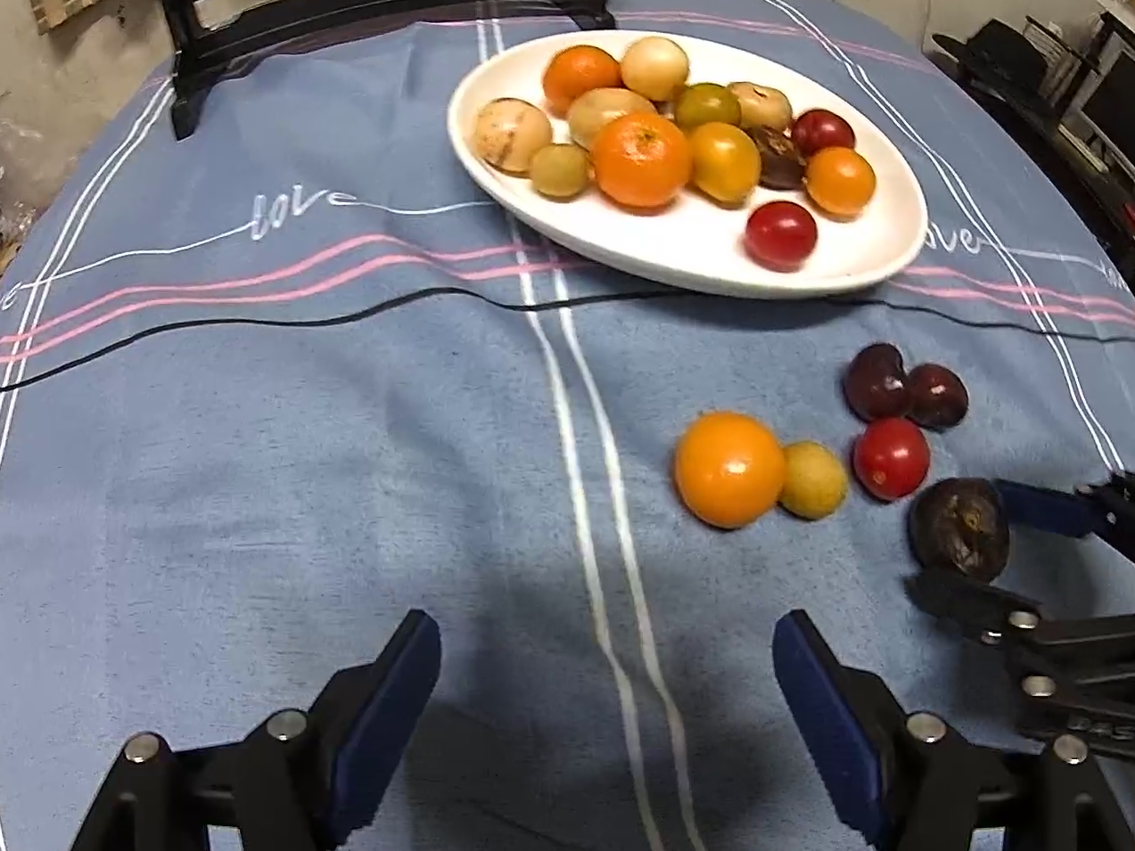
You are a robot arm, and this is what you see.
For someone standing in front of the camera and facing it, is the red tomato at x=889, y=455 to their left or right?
Left.
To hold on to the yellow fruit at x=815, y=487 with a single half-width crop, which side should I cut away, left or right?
Left.
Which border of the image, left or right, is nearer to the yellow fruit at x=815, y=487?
Right.
